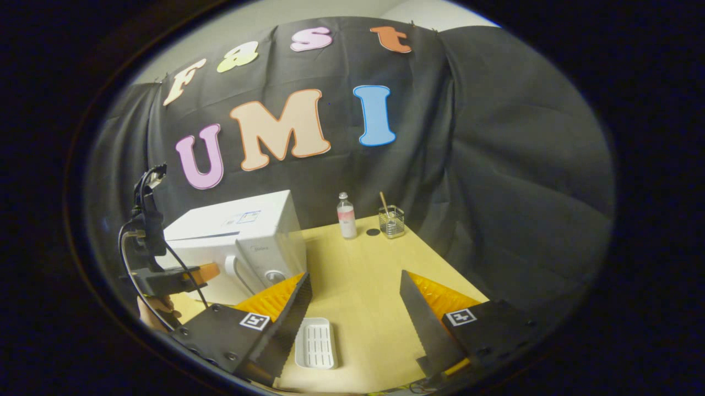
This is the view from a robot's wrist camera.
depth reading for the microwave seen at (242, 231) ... 11.3 inches
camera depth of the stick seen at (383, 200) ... 27.2 inches
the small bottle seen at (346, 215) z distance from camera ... 25.0 inches
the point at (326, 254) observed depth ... 23.0 inches
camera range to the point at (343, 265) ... 20.3 inches
